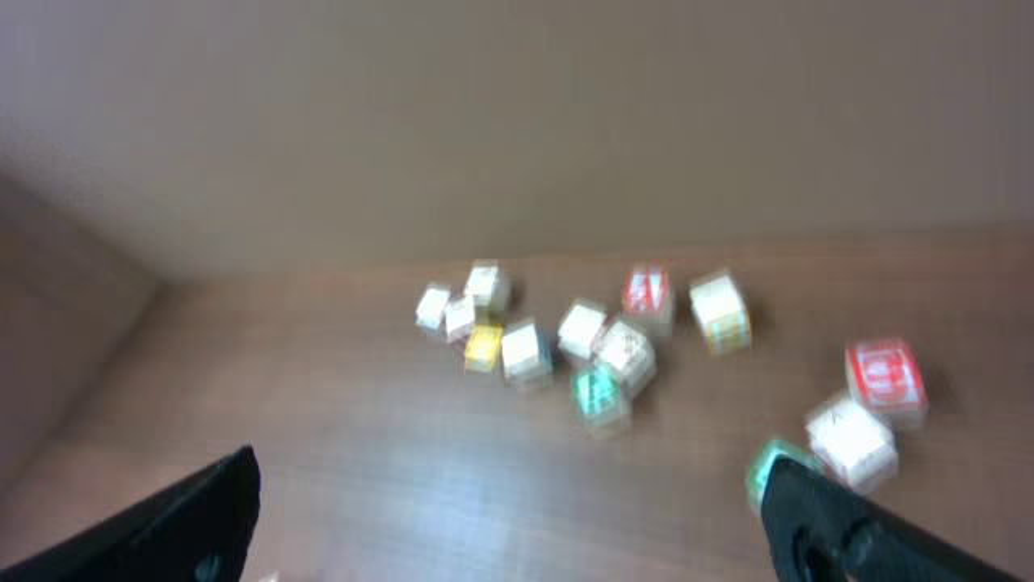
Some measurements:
What is the longest dimension of the red-edged cube near (884, 380) (centimetres)? No need to be exact. Just the number. 5
Give me the depth of the red-edged cube near (884, 380). I need it in centimetres. No need to be exact. Just the number. 29
